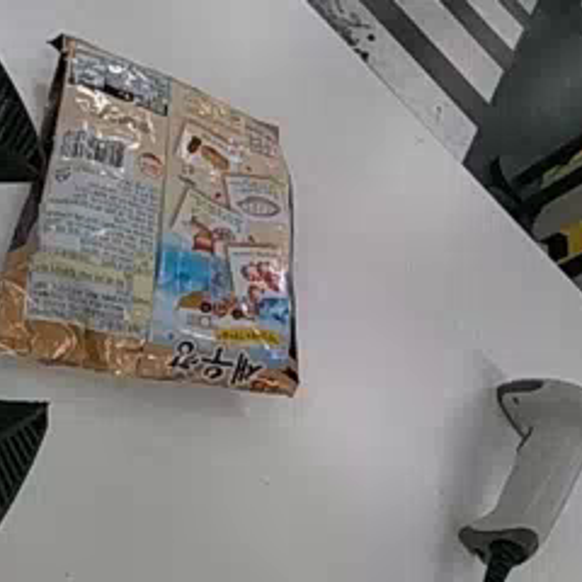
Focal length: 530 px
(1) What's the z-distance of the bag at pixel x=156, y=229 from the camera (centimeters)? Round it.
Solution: 29 centimeters
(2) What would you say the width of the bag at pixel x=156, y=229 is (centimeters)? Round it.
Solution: 15 centimeters
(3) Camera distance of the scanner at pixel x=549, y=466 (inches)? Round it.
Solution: 14 inches
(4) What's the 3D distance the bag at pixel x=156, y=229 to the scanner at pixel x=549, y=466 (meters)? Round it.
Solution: 0.31 meters
